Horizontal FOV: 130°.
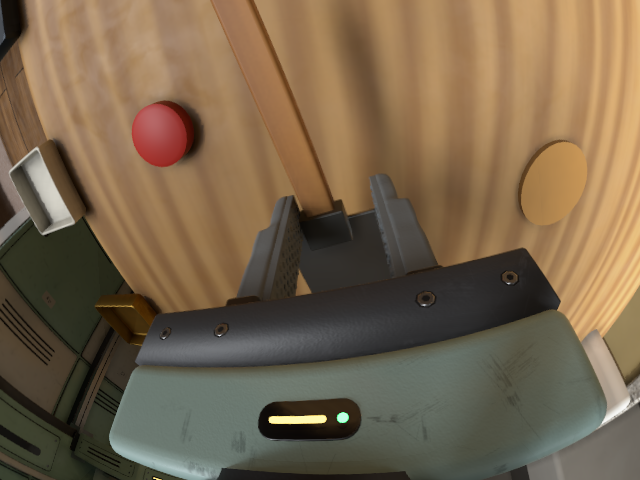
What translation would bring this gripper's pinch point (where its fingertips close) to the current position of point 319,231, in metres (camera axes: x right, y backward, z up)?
(-0.009, 0.004, -0.017)

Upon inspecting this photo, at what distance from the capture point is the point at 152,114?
16.8 cm

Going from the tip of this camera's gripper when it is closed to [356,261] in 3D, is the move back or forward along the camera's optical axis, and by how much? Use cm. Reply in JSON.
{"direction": "forward", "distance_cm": 2.0}

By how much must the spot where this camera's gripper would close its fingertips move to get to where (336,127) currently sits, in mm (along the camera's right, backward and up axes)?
(3, -40, 59)

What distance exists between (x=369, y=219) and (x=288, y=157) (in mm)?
56

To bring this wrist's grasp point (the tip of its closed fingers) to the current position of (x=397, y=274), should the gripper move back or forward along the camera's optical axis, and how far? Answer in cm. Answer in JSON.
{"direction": "back", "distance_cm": 6.8}

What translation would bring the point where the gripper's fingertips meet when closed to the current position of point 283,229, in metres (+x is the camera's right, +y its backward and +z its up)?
(-0.024, 0.028, -0.016)

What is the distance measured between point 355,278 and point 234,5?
0.165m

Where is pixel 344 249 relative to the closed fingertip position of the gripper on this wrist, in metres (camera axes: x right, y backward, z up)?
(0.006, -0.015, -0.027)

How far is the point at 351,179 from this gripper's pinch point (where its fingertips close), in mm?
71

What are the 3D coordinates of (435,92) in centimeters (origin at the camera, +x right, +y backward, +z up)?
(8.2, -17.0, 10.4)

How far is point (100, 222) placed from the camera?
0.247 metres

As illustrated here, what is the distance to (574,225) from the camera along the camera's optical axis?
0.228m

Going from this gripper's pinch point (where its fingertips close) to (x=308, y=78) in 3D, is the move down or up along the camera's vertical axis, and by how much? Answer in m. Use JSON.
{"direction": "up", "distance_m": 0.088}

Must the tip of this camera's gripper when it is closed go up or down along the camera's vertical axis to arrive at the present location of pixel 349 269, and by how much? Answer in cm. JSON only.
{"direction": "down", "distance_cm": 3.9}

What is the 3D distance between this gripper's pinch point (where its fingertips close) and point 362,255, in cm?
3.9

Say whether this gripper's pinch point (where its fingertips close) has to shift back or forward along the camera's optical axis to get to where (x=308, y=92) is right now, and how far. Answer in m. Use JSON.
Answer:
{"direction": "forward", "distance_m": 0.025}

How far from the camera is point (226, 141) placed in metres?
0.198

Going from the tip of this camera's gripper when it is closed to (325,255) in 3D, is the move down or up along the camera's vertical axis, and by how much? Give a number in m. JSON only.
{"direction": "down", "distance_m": 0.030}
